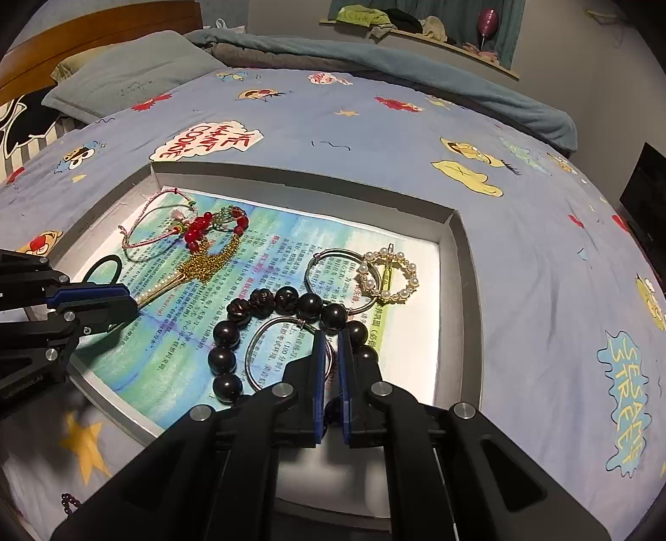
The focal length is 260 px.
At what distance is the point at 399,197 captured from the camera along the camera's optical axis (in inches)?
7.20

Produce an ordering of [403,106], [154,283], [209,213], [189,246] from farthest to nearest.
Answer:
[403,106] → [209,213] → [189,246] → [154,283]

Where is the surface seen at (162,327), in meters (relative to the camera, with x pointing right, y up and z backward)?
(-0.103, -0.034, -0.132)

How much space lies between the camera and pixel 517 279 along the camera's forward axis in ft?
0.604

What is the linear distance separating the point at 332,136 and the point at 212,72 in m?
0.832

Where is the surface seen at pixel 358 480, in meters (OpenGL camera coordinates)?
(0.012, -0.093, -0.089)

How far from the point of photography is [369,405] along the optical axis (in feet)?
0.248

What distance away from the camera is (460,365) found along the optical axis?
0.112 metres

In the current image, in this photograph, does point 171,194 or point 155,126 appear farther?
point 155,126

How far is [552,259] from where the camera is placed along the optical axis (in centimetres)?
20.8

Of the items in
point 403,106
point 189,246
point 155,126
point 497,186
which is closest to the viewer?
point 189,246

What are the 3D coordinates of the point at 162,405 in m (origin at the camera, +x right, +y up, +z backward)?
(-0.087, -0.069, -0.101)

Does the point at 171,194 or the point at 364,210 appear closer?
the point at 364,210

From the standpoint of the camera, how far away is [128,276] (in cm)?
15.2

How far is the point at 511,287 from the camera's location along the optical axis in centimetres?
17.8

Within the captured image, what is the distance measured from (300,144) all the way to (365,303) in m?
0.249

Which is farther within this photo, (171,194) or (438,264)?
(171,194)

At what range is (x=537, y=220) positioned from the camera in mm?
259

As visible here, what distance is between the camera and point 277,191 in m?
0.204

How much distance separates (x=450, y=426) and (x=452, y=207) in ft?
0.761

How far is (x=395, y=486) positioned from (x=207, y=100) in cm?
69.7

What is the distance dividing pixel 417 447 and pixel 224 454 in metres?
0.055

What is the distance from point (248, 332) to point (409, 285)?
0.102 metres
